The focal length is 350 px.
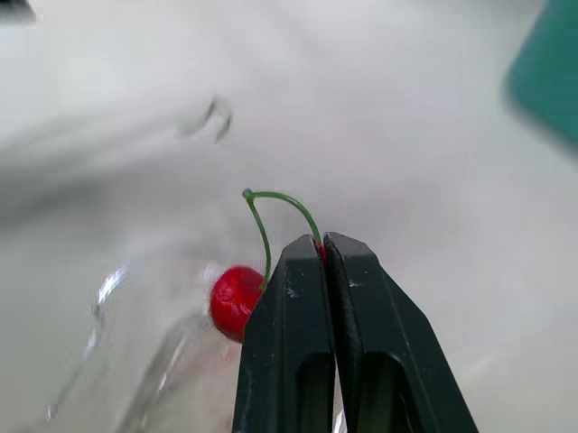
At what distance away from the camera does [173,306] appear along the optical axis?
0.820 ft

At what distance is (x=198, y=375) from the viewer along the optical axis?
230 mm

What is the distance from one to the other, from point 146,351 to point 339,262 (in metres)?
0.20

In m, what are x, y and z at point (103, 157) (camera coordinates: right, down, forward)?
(-0.167, -0.054, 0.316)

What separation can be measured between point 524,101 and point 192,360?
353 millimetres

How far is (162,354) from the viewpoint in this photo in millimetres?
233

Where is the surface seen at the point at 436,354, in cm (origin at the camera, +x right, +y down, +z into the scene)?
(2.5, 2.4, 6.0)

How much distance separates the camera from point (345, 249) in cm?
8.1

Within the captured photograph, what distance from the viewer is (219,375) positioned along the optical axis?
230 mm

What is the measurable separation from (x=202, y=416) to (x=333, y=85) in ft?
1.04

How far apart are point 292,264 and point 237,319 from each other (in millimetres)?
59

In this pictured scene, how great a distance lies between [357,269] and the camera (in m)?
0.07

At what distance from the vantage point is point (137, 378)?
8.89 inches

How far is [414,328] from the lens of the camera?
6.3 cm

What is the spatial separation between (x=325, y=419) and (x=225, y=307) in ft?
0.23

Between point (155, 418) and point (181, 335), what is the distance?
5.1 centimetres

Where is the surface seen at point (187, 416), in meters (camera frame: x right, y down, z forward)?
(-0.063, 0.123, 0.217)

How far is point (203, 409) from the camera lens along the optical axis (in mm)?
219
